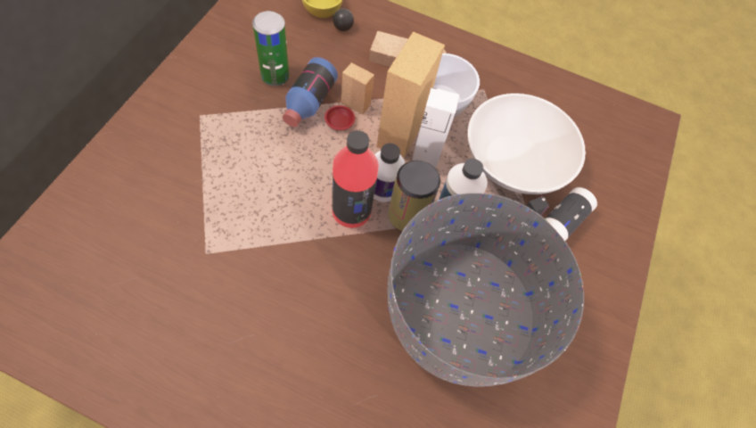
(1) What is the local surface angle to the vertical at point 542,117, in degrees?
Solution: 36
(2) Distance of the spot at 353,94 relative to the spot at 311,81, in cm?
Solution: 7.7
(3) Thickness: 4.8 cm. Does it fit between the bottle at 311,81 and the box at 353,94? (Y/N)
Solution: N
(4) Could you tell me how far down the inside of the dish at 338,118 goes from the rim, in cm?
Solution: 1.0
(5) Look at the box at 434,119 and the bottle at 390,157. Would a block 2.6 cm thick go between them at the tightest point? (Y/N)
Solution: Y
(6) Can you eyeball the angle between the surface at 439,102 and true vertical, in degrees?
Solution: 90
